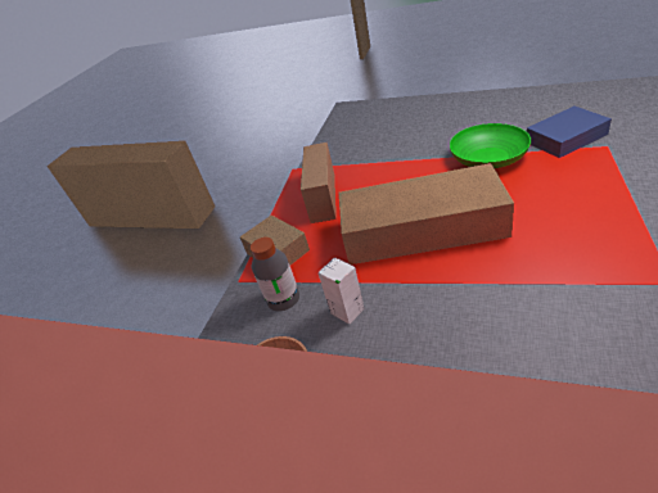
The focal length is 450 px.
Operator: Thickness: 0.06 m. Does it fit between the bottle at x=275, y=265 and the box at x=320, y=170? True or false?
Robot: True
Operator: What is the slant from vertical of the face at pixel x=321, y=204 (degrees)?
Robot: Around 0 degrees
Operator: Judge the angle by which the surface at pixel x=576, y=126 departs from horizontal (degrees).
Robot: Around 1 degree
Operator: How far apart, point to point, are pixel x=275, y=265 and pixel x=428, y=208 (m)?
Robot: Around 0.23 m
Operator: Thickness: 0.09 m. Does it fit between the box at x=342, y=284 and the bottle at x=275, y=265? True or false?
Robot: False
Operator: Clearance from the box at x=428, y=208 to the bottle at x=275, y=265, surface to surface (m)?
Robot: Around 0.08 m
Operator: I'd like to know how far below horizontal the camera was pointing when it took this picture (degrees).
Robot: Around 40 degrees
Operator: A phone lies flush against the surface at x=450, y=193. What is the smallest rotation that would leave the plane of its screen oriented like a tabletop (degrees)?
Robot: Around 0 degrees
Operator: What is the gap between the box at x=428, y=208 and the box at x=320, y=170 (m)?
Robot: Around 0.02 m
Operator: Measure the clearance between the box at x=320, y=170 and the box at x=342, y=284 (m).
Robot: Around 0.18 m
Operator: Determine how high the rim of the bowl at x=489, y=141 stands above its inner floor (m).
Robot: Around 0.03 m
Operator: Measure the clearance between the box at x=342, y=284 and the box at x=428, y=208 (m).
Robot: Around 0.07 m
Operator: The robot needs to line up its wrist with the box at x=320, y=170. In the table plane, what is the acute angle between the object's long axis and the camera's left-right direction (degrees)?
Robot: Around 89 degrees
